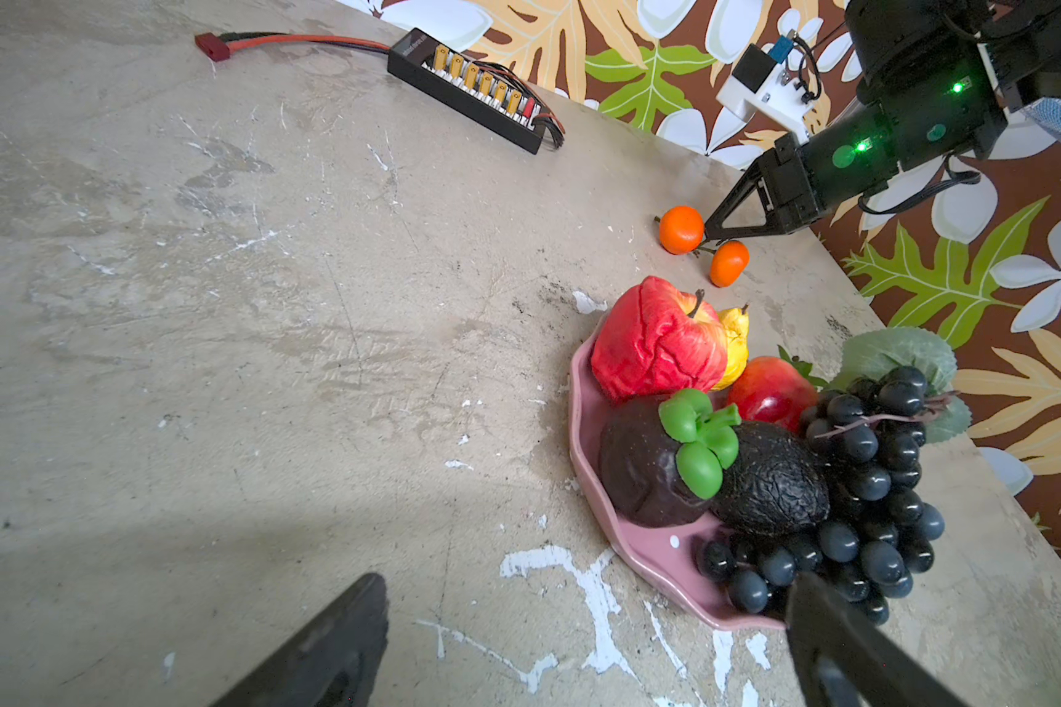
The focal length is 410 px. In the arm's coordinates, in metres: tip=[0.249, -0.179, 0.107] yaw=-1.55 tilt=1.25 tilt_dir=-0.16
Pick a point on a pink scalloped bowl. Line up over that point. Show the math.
Pink scalloped bowl: pixel (650, 565)
Where the gripper would land: (470, 665)
Error right in the picture ≈ 0.069 m
Error up in the picture ≈ 0.038 m
Picture right, in the arm's axes = (cos(yaw), sin(yaw)) = (cos(-1.55), sin(-1.55)) = (0.021, -1.000)
Picture up, in the arm's axes = (-sin(yaw), cos(yaw)) = (1.000, 0.021)
Move = error right × picture right + error up × picture up = 0.069 × (0.021, -1.000) + 0.038 × (1.000, 0.021) = (0.039, -0.068) m
Target = tip + move = (0.249, -0.179) + (0.039, -0.068) = (0.288, -0.247) m
Length of the move = √(0.039² + (-0.068)²) = 0.078 m
Lined up before moving (within 0.02 m)? 0.078 ≥ 0.02, so no
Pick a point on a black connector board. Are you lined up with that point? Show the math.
Black connector board: pixel (425, 63)
Where the gripper would land: (470, 665)
Error right in the picture ≈ -0.124 m
Error up in the picture ≈ 0.395 m
Picture right, in the arm's axes = (cos(yaw), sin(yaw)) = (cos(-1.55), sin(-1.55)) = (0.021, -1.000)
Picture up, in the arm's axes = (-sin(yaw), cos(yaw)) = (1.000, 0.021)
Move = error right × picture right + error up × picture up = -0.124 × (0.021, -1.000) + 0.395 × (1.000, 0.021) = (0.392, 0.132) m
Target = tip + move = (0.249, -0.179) + (0.392, 0.132) = (0.641, -0.047) m
Length of the move = √(0.392² + 0.132²) = 0.414 m
Lined up (within 0.02 m)? 0.414 ≥ 0.02, so no
